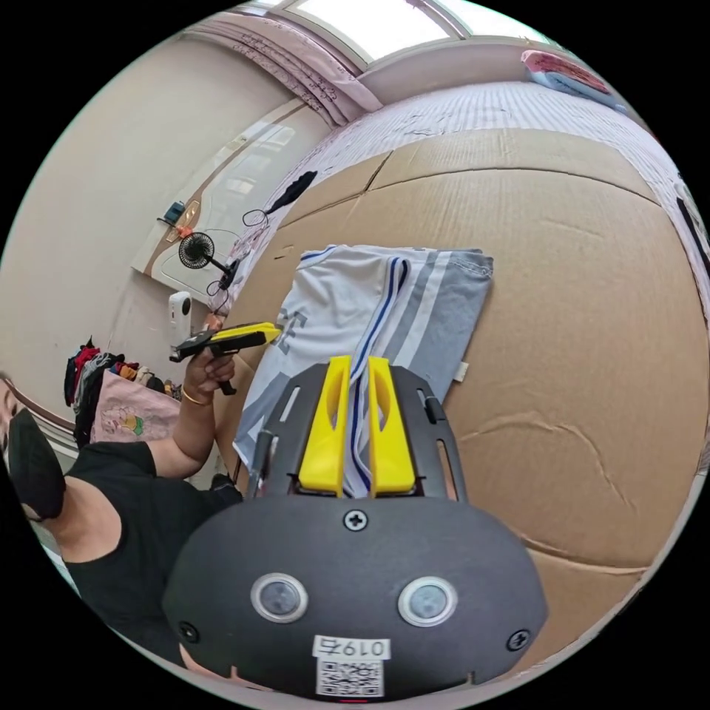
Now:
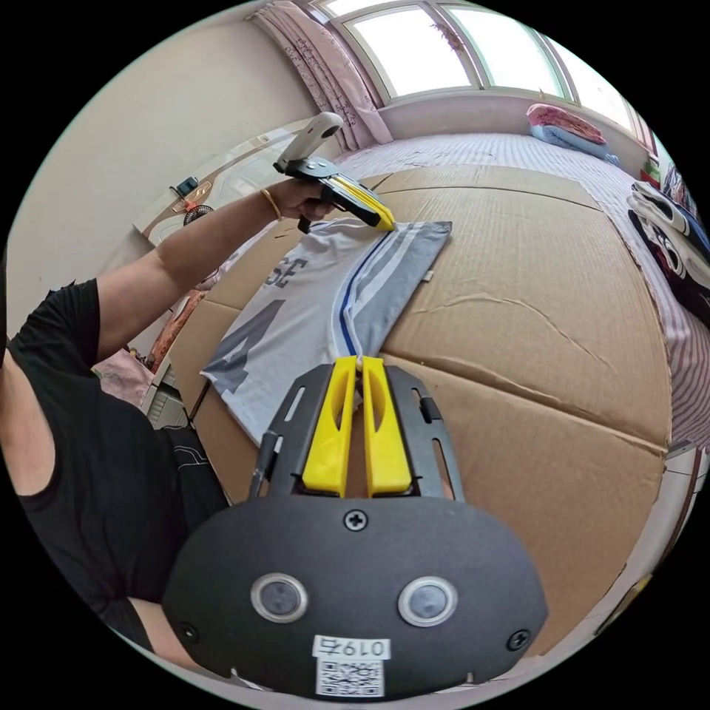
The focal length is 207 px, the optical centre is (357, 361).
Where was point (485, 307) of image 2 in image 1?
[530, 438]
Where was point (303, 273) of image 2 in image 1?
[305, 338]
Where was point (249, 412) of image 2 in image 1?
hidden
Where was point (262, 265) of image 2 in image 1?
[265, 304]
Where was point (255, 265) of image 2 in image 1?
[259, 302]
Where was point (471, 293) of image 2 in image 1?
[516, 411]
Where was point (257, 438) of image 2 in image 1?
hidden
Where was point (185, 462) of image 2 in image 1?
hidden
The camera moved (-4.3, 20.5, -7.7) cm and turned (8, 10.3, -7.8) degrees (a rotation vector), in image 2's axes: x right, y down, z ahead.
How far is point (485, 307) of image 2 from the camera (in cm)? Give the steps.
Match in image 1: (530, 438)
Lens distortion: too large to triangulate
Depth ~ 25.8 cm
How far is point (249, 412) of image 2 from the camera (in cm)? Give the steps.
Match in image 1: hidden, so can't triangulate
Depth ~ 33.4 cm
